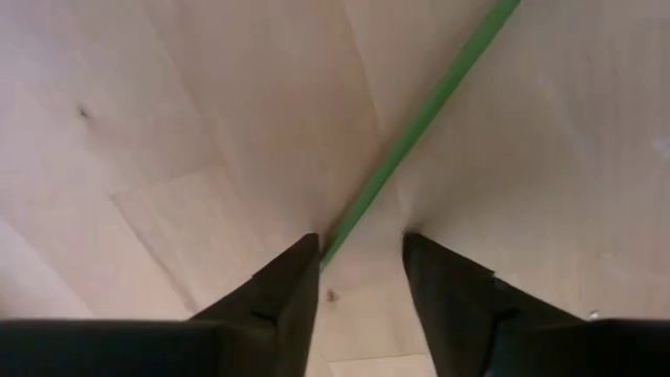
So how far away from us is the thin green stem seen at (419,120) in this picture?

8.2 cm.

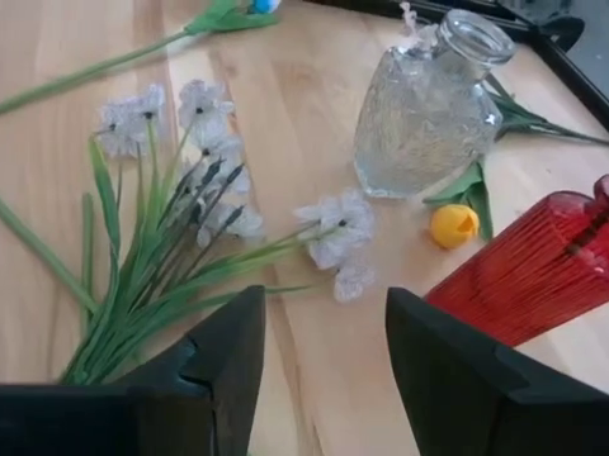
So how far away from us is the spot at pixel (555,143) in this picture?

46.2 cm.

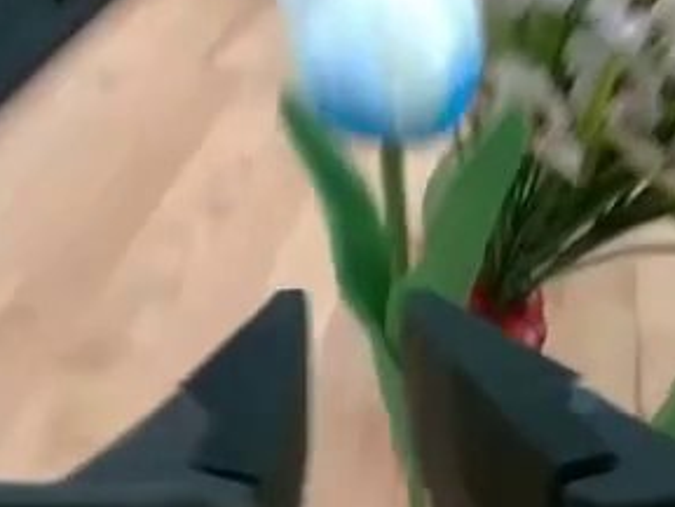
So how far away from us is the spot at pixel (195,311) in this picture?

48.5 cm.

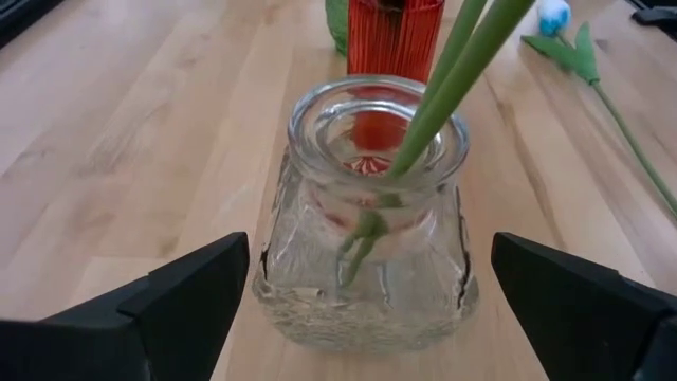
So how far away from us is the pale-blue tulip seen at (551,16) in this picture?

36.1 cm.

